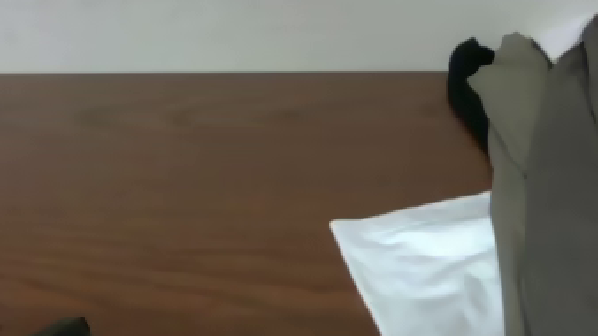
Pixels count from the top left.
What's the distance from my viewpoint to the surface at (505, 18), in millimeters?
Roughly 549 millimeters from the viewpoint.

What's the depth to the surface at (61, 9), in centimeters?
Roughly 65.0 centimeters from the viewpoint.

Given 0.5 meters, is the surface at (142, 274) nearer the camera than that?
Yes.

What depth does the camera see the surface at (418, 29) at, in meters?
Somewhere near 0.575 meters.

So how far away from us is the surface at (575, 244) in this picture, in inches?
Looks like 11.8 inches.

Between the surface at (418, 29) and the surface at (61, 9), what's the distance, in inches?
Close to 15.2 inches.

